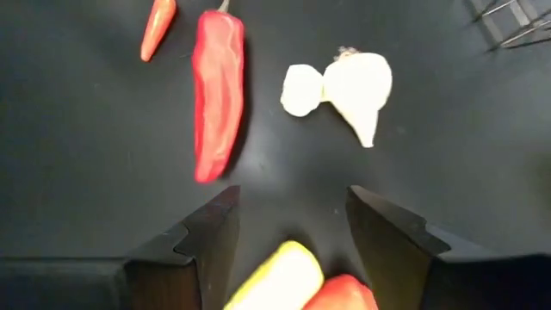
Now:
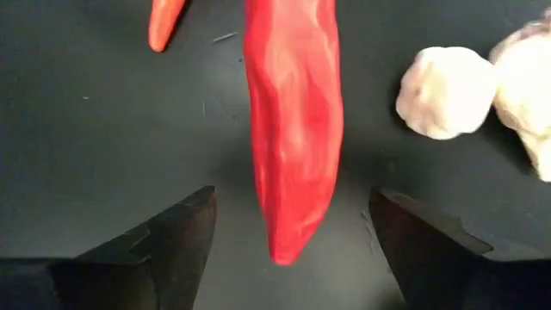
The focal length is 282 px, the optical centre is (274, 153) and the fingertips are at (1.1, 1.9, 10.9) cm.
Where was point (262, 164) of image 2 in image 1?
[197, 126]
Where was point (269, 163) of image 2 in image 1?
[200, 123]
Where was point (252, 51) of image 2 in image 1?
[194, 60]
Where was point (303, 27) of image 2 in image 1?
[222, 48]
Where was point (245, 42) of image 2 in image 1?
[192, 55]
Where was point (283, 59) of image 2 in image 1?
[209, 65]
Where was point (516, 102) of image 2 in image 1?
[331, 94]
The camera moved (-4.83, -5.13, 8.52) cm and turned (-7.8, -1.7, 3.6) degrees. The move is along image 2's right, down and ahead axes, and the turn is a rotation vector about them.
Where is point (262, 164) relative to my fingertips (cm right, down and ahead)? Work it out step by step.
Same point in image 1: (197, 126)
Lens distortion: small
Without the rotation = (197, 126) rotated by (7.8, 1.7, -3.6) degrees = (202, 92)
Parallax in y = 92 - 164 = -72 px
Pixels from centre = 92 - 153 = -61 px
Depth = (focal length · move down - pixels from centre · move ahead) / parallax = (282 · (-5.13) - (-61) · 8.52) / (-72) = (-1446.66 - (-519.72)) / (-72) = -926.94 / (-72) = 12.9 cm
Right of the camera = (x - centre x) · depth / focal length = (262 - 274) · 12.9 / 282 = -0.5 cm
Down from the camera = (y - centre y) · depth / focal length = (164 - 153) · 12.9 / 282 = 0.5 cm
Offset = (right, down, depth) - fingertips = (-0.5, 0.5, 12.9) - (1.1, 1.9, 10.9) = (-1.6, -1.4, 2.0) cm
Between the fingers? no
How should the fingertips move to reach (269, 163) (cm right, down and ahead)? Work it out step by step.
Same point in image 1: (200, 123)
Lens distortion: small
Without the rotation = (200, 123) rotated by (7.8, 1.7, -3.6) degrees = (204, 88)
Parallax in y = 88 - 163 = -75 px
Pixels from centre = 88 - 153 = -65 px
Depth = (focal length · move down - pixels from centre · move ahead) / parallax = (282 · (-5.13) - (-65) · 8.52) / (-75) = (-1446.66 - (-553.8)) / (-75) = -892.86 / (-75) = 11.9 cm
Right of the camera = (x - centre x) · depth / focal length = (269 - 274) · 11.9 / 282 = -0.2 cm
Down from the camera = (y - centre y) · depth / focal length = (163 - 153) · 11.9 / 282 = 0.4 cm
Offset = (right, down, depth) - fingertips = (-0.2, 0.4, 11.9) - (1.1, 1.9, 10.9) = (-1.3, -1.5, 1.0) cm
Between the fingers? maybe
